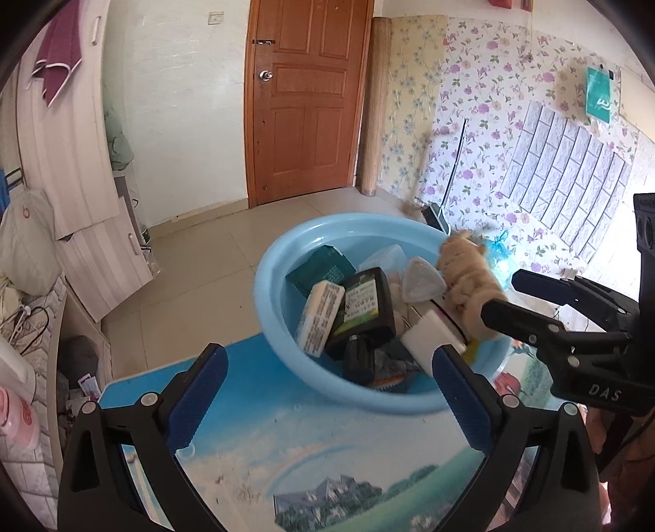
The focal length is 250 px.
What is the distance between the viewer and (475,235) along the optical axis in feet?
4.43

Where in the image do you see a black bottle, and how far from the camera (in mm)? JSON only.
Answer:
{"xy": [364, 307], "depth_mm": 211}

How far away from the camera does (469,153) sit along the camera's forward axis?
1.18 metres

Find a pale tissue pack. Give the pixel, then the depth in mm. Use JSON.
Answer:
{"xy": [319, 317], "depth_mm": 207}

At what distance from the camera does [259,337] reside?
281 millimetres

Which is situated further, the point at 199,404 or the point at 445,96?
the point at 445,96

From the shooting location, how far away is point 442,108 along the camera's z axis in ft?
3.88

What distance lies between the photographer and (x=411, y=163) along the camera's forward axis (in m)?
1.57

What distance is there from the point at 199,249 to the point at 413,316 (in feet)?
4.39

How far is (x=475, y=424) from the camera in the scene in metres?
0.06

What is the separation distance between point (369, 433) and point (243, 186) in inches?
63.62

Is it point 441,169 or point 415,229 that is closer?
point 415,229

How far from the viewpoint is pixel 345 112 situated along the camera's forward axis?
1564 mm

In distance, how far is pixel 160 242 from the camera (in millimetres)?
1293

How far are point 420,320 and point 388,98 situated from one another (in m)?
1.86

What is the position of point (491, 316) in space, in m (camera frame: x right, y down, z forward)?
(0.099, 0.026, 0.129)

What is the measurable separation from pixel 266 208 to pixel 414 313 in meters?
1.61

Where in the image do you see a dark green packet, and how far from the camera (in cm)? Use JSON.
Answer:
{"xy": [319, 270], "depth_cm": 28.1}

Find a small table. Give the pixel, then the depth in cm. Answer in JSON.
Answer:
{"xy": [286, 442], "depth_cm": 19.1}

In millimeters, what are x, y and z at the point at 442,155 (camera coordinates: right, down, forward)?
(714, -749, 1345)
